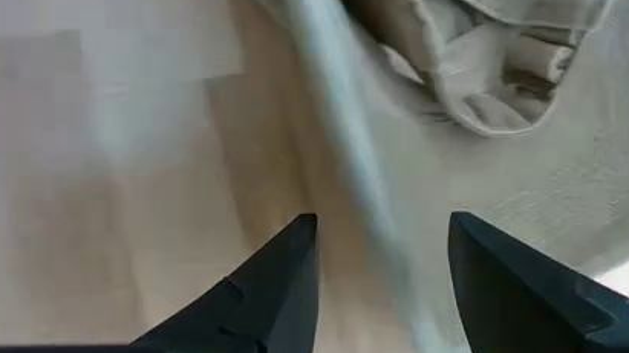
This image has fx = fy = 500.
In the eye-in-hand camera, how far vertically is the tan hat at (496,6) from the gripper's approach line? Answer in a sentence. On the wrist cam picture, the tan hat at (496,6) is away from where the fingers aim, vertically, by 1.8 inches up.
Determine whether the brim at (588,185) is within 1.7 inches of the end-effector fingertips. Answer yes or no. no
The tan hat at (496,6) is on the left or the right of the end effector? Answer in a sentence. With respect to the fingers, the tan hat at (496,6) is located on the right.
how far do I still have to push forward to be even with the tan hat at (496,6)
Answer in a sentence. To be level with the tan hat at (496,6), the gripper must still advance 2.9 inches.
